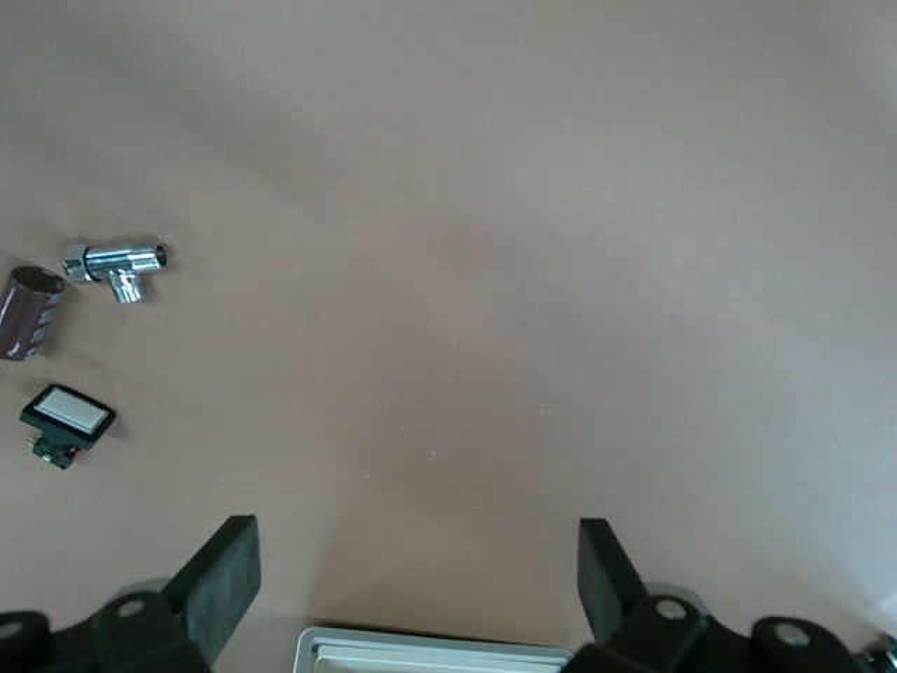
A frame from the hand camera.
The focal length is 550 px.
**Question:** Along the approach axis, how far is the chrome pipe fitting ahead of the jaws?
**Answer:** Roughly 197 mm

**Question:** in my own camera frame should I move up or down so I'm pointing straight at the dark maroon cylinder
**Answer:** Up

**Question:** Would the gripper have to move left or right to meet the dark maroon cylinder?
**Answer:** Left

